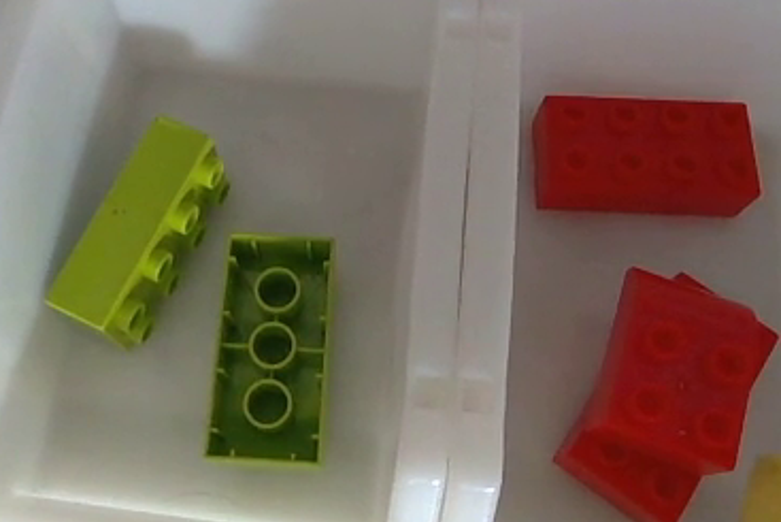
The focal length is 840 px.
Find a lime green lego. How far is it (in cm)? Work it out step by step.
Pixel: (115, 280)
Edges: (91, 326), (197, 131)
Size in pixels = √((197 − 91)² + (326 − 131)²) = 222 px
Real size ≈ 6.3 cm
Distance = focal length × real size / size in pixels = 840 × 6.3 / 222 = 23.8 cm
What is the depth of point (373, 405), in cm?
24.5
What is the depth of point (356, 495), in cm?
23.6
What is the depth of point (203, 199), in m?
0.26
